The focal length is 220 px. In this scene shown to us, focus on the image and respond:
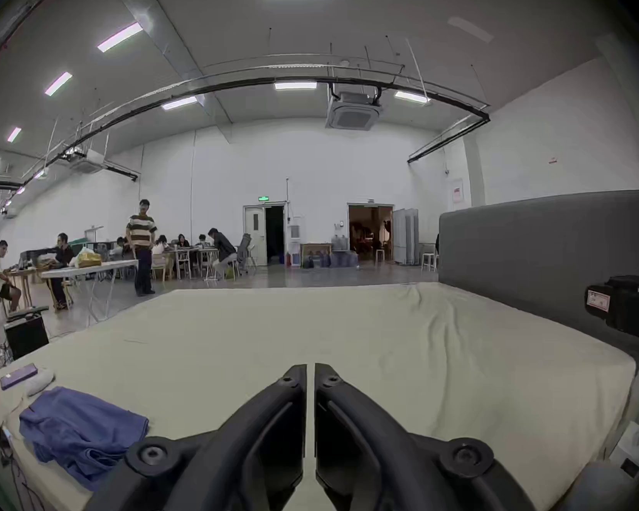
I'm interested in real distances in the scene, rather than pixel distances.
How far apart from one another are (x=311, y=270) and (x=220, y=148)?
17.508 feet

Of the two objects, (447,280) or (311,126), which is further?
(311,126)

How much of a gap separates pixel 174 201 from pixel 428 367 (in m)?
8.481

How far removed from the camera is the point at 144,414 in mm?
251

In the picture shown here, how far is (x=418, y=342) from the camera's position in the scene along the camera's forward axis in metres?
0.592

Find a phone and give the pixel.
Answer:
[19, 376]

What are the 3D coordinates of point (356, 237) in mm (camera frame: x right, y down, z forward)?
(1339, -647, 7954)

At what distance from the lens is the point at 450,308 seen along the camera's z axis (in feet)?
2.875

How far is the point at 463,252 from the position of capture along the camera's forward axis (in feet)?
3.915

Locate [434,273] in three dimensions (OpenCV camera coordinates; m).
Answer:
(2.950, 0.431, 5.131)

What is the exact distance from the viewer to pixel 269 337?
67.2 cm

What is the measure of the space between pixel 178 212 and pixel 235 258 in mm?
3943

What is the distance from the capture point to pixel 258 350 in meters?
0.579

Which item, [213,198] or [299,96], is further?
[213,198]

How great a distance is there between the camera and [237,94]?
5.072 metres

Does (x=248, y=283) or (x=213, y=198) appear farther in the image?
(x=213, y=198)

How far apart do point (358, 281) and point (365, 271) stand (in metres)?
1.388

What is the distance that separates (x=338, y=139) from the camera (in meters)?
7.022
